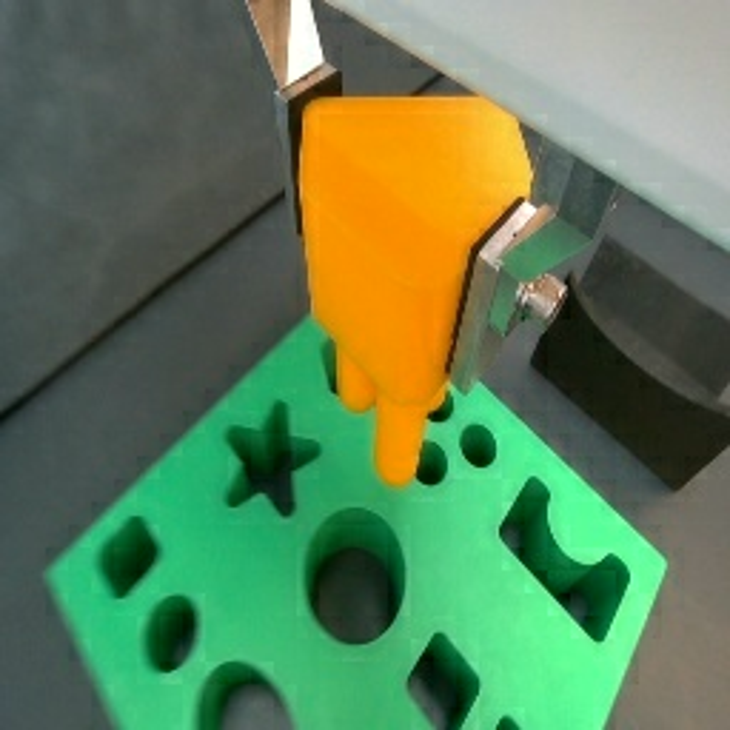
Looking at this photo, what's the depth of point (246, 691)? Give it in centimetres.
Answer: 23.9 cm
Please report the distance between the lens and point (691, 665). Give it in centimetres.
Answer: 25.6 cm
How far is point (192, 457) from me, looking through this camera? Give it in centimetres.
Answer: 25.2 cm
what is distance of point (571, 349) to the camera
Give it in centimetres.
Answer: 31.4 cm
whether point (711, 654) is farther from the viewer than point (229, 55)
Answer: no
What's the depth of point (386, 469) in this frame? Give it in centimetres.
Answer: 18.1 cm
